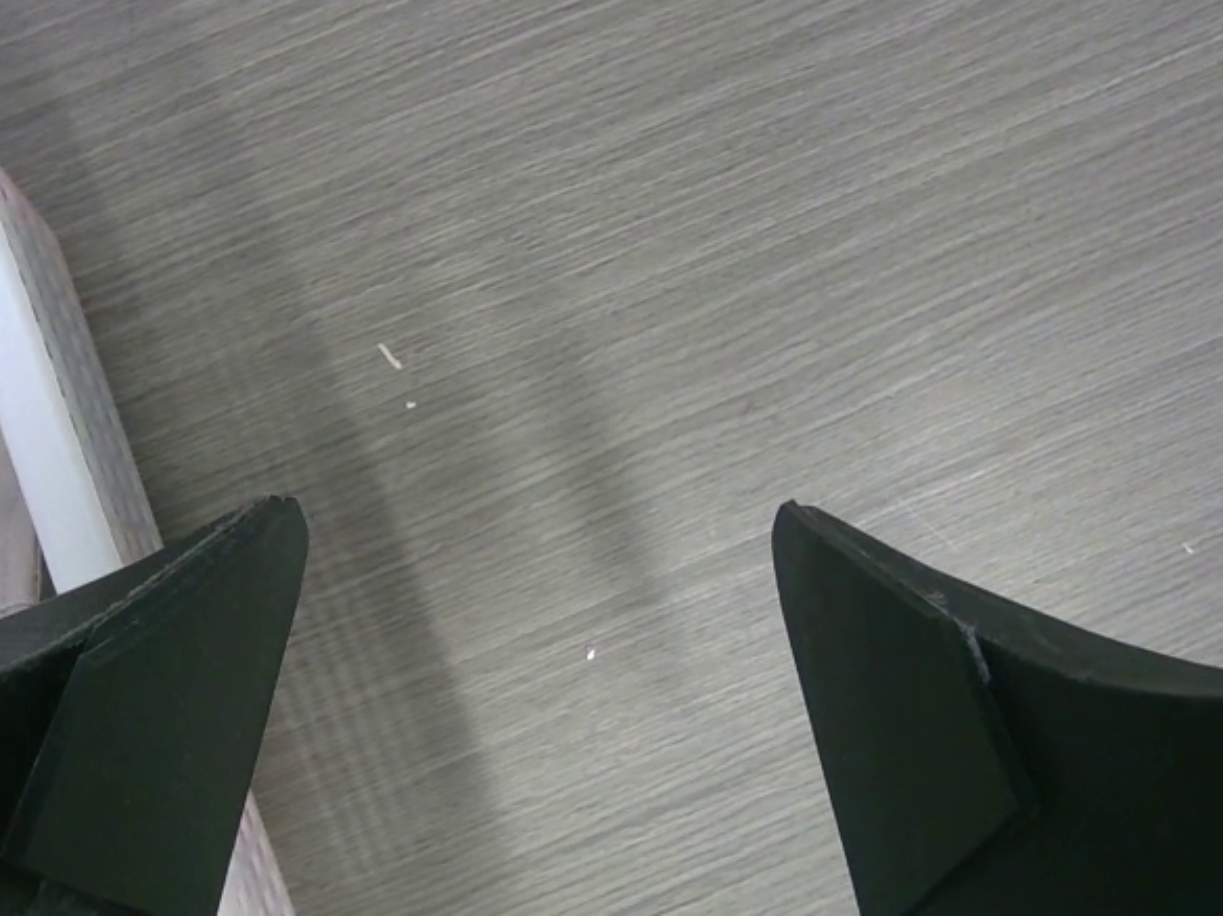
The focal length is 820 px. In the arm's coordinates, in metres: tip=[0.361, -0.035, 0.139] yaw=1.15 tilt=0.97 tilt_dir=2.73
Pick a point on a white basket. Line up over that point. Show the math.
White basket: at (44, 383)
Going straight down, the gripper lands at: (550, 509)
Offset right in the image ≈ -0.101 m
Offset up in the image ≈ 0.027 m
Image right, in the arm's axes = (cos(yaw), sin(yaw)) = (cos(1.15), sin(1.15)) = (0.408, 0.913)
Image up, in the arm's axes = (-sin(yaw), cos(yaw)) = (-0.913, 0.408)
Move = offset right · image right + offset up · image up = -0.101 · (0.408, 0.913) + 0.027 · (-0.913, 0.408) = (-0.066, -0.081) m
Goal = tip + move = (0.361, -0.035) + (-0.066, -0.081) = (0.295, -0.116) m
Distance to move = √((-0.066)² + (-0.081)²) = 0.104 m
Lined up already (within 0.02 m)? 0.104 ≥ 0.02, so no
